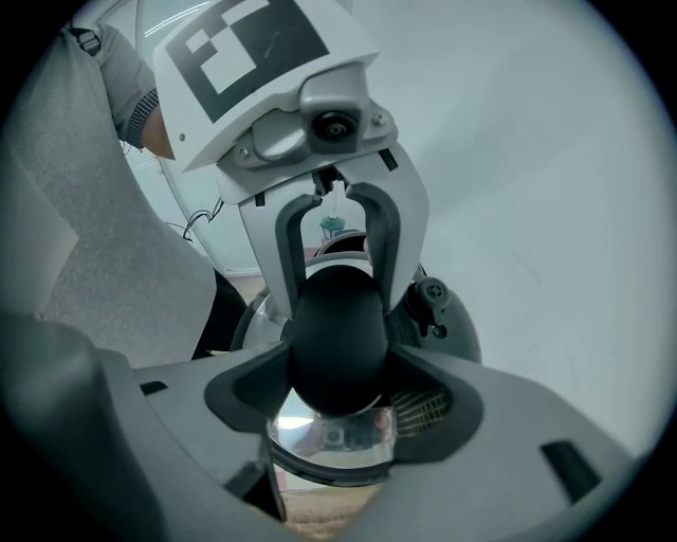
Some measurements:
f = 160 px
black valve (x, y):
x=432, y=296
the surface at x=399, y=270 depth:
10 cm
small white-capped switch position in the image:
not found
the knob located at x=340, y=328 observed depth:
10 cm
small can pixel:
not in view
